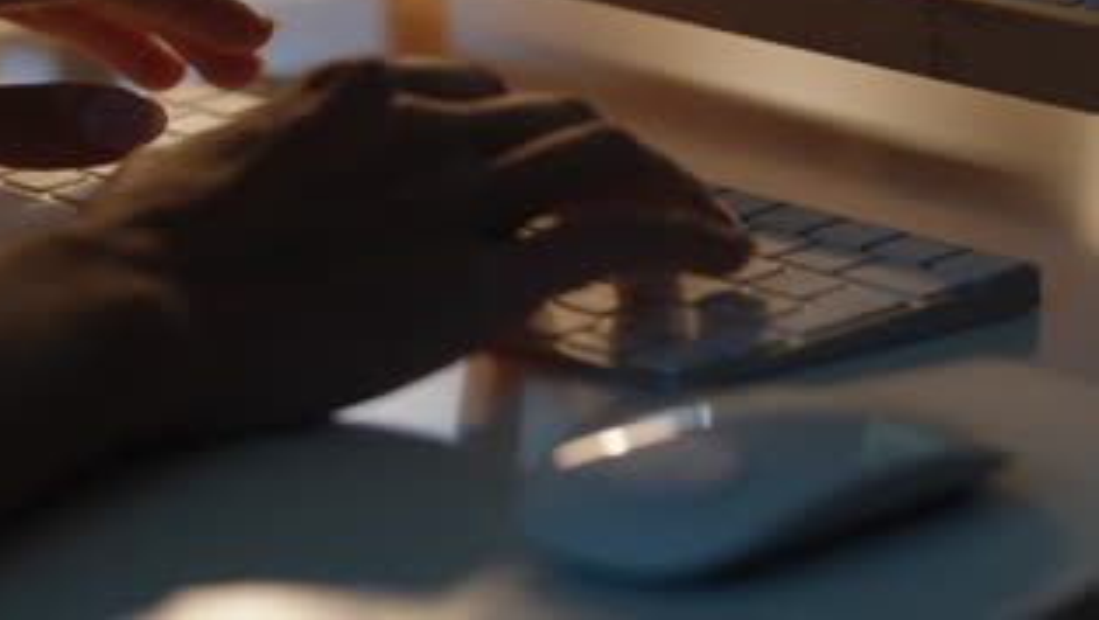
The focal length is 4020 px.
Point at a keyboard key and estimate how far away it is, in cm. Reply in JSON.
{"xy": [838, 313], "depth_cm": 94.6}
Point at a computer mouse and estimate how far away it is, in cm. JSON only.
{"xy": [736, 485], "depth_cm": 81.5}
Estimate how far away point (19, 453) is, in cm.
84.0
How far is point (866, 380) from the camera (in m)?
0.926
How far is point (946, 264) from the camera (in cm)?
98.0
